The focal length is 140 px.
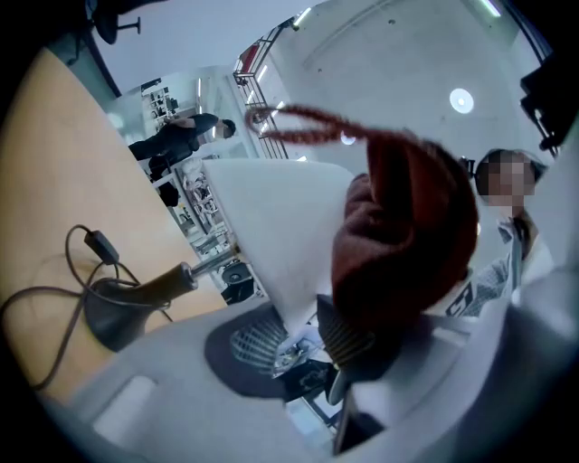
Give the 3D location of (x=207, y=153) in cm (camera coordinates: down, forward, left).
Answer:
(-179.1, 258.0, 198.1)

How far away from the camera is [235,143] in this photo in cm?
287.8

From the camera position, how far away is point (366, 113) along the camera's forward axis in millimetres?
2849

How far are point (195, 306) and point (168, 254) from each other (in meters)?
0.170

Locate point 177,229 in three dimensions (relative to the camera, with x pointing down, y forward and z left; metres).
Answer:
(-0.007, 0.504, 0.521)

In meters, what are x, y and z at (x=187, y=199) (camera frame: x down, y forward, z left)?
(-0.322, 1.167, 1.081)

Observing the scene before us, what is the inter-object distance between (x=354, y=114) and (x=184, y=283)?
16.275 feet

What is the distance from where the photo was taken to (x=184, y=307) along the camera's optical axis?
0.248m

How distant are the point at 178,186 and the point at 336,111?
4.706 metres

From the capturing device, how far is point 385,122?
104.84 inches

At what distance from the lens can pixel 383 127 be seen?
277.6 centimetres

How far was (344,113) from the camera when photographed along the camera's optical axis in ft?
10.640

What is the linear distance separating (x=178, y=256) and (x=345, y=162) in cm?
490.8

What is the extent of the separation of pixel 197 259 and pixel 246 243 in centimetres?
66.3

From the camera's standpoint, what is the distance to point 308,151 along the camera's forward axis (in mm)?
4911

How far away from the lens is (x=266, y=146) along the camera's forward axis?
3.686 meters

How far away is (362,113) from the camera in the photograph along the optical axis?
2.929 metres
